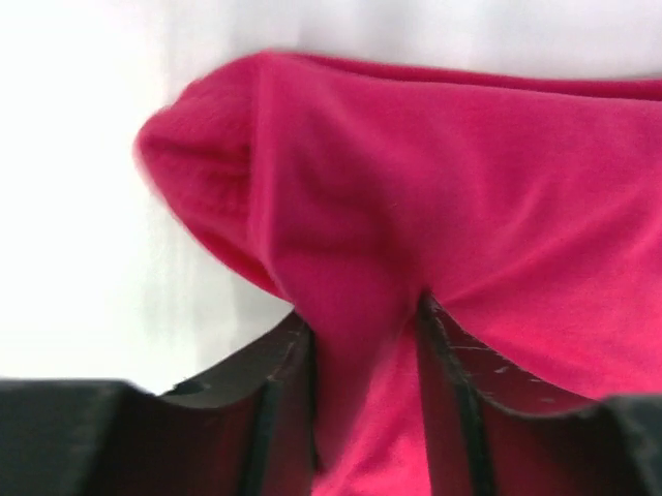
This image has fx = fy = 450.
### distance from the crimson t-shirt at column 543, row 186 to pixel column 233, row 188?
8.9 centimetres

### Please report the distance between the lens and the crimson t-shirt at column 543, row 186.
12.7 centimetres

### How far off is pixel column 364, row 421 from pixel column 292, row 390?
7.1 centimetres

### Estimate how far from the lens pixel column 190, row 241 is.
13.8 centimetres

